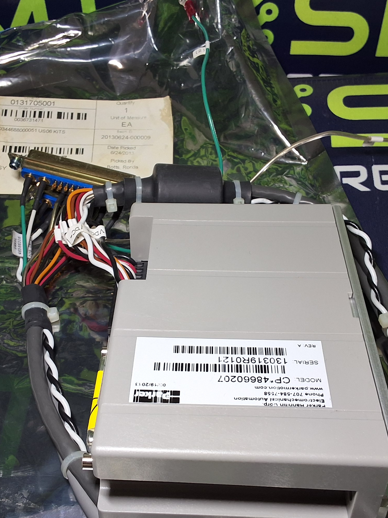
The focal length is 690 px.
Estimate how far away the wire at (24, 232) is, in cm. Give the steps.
Opposite edges: (23, 204), (25, 268)
Real span ~ 2.8 cm
Apparent span = sqrt((25 - 23)**2 + (268 - 204)**2) = 64 px
Distance = focal length * real span / apparent span = 690 * 2.8 / 64 = 30.2 cm
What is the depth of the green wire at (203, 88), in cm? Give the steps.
Opposite edges: (200, 22), (220, 171)
Real span ~ 8.4 cm
Apparent span = sqrt((220 - 200)**2 + (171 - 22)**2) = 150 px
Distance = focal length * real span / apparent span = 690 * 8.4 / 150 = 38.6 cm
